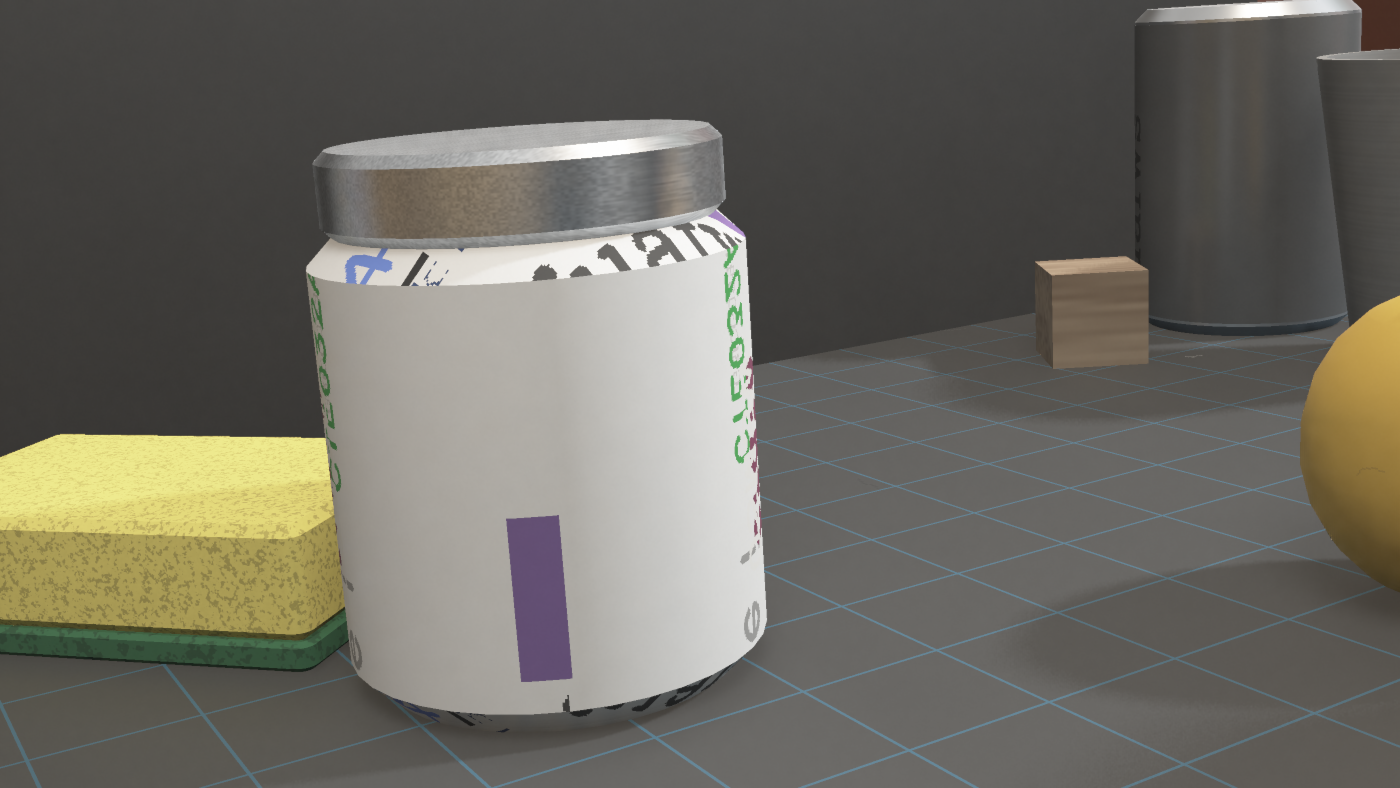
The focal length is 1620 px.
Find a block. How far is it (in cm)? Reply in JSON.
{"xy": [1091, 312], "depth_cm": 51.8}
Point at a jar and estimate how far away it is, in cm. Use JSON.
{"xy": [539, 419], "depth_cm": 25.7}
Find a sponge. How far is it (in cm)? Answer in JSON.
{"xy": [171, 551], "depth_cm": 30.9}
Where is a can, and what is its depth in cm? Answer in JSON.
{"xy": [1238, 166], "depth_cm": 53.7}
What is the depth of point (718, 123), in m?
0.891
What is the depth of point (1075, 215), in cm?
103.8
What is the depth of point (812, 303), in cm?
94.3
